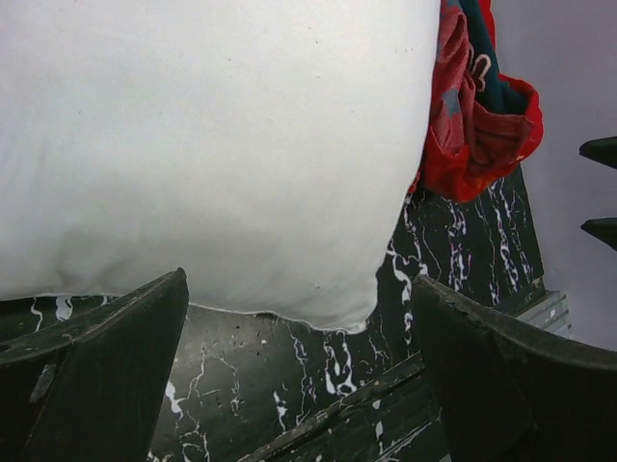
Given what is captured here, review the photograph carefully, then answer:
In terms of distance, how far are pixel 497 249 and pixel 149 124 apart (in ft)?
2.018

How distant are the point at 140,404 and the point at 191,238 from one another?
10.0 centimetres

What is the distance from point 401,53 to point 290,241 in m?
0.137

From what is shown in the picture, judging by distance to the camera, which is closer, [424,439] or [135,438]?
[135,438]

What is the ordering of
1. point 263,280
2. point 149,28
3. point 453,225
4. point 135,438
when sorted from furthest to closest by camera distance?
point 453,225 → point 263,280 → point 149,28 → point 135,438

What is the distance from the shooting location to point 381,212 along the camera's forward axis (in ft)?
0.822

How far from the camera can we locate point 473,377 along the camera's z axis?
0.308ft

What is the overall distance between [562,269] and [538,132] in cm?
45.3

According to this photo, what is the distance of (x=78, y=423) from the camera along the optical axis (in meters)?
0.078

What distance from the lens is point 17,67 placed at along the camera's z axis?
15.1cm

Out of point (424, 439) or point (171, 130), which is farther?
point (424, 439)

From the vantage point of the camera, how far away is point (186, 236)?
0.634 ft

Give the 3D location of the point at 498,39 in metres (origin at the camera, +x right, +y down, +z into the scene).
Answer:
(0.391, -0.384, 0.738)

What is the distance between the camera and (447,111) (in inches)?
16.03

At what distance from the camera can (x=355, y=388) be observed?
436mm

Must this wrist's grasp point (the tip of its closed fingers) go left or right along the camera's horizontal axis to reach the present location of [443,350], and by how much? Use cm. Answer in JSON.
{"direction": "right", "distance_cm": 4.5}

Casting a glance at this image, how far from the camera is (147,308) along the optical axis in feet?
0.364

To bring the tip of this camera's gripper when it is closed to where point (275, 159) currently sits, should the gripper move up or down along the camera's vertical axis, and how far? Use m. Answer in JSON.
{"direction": "up", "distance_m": 0.057}

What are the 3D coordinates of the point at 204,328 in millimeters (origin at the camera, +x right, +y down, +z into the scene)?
(-89, 88, 347)

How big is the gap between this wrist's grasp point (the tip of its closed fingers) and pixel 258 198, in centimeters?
6.3

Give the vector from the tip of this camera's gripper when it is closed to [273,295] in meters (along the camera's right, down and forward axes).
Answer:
(-0.017, 0.023, 0.105)

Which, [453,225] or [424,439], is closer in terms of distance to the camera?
[424,439]

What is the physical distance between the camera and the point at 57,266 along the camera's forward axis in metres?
0.189

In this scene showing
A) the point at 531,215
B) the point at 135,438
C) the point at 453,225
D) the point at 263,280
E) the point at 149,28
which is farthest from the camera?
the point at 531,215

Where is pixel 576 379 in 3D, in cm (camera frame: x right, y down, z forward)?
(4.3, 2.3, 5.9)

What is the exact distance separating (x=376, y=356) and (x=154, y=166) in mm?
373

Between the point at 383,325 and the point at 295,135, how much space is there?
33.7 cm
